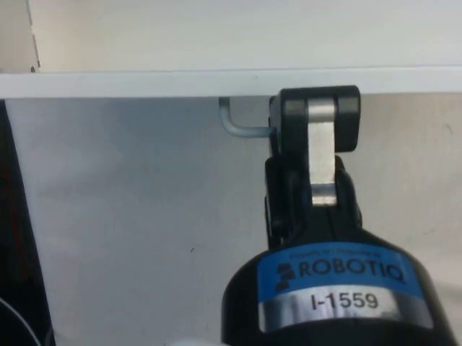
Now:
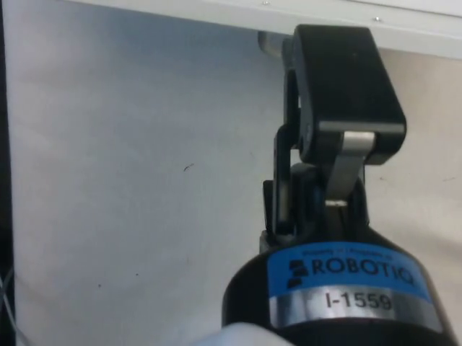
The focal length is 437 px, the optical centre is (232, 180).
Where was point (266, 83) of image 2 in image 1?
[250, 171]
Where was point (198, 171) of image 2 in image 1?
[203, 251]
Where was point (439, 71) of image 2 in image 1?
[401, 143]
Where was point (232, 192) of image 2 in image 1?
[235, 266]
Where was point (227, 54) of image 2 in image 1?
[212, 152]
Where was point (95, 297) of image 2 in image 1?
out of view
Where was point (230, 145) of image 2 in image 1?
[227, 226]
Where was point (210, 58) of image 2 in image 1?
[198, 157]
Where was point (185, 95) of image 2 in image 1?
[181, 189]
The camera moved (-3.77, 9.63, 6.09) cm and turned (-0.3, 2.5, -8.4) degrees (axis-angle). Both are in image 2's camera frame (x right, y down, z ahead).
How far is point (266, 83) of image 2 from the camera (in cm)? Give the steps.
Match in image 1: (250, 171)
Lens distortion: small
Without the rotation = (250, 171) rotated by (0.3, -2.5, 8.4) degrees = (232, 170)
Disparity in y = 170 - 83 = 87 px
Pixels from centre = 170 - 180 = -10 px
Depth = (focal length × move down - pixels from centre × move ahead) / disparity = (437 × 9.63 - (-10) × 6.09) / 87 = (4208.31 - (-60.9)) / 87 = 4269.21 / 87 = 49.1 cm
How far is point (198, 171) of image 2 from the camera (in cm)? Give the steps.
Match in image 1: (203, 251)
Lens distortion: small
Without the rotation = (203, 251) rotated by (0.3, -2.5, 8.4) degrees = (174, 243)
Disparity in y = 243 - 171 = 72 px
Pixels from centre = 243 - 180 = 63 px
Depth = (focal length × move down - pixels from centre × move ahead) / disparity = (437 × 9.63 - 63 × 6.09) / 72 = (4208.31 - 383.67) / 72 = 3824.64 / 72 = 53.1 cm
